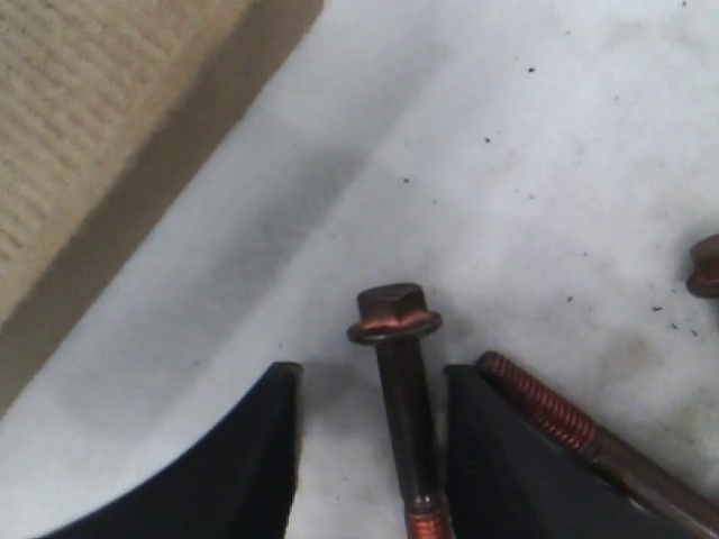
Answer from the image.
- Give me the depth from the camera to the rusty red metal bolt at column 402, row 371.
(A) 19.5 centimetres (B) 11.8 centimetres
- (B) 11.8 centimetres
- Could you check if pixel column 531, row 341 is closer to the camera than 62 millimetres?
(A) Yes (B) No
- (B) No
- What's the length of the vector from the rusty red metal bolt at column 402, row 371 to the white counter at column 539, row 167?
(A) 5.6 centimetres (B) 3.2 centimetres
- (A) 5.6 centimetres
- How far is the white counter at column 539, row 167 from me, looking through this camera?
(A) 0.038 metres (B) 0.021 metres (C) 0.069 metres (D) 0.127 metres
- (D) 0.127 metres
